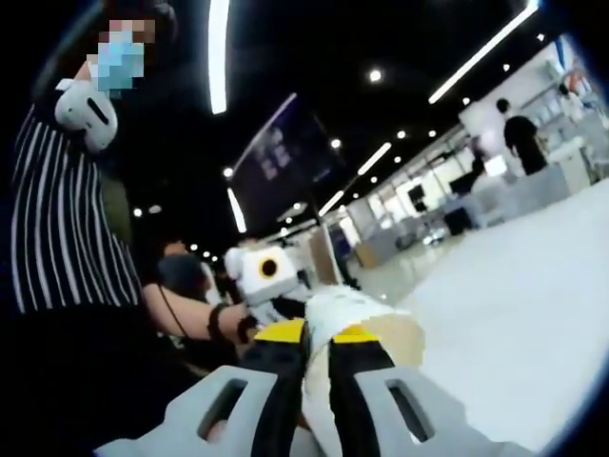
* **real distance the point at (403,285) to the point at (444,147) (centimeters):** 414
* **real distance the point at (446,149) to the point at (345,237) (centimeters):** 393
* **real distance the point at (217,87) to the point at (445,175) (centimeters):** 562
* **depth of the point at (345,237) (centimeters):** 574
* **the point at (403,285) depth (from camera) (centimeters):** 306
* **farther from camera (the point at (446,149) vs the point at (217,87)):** point at (446,149)
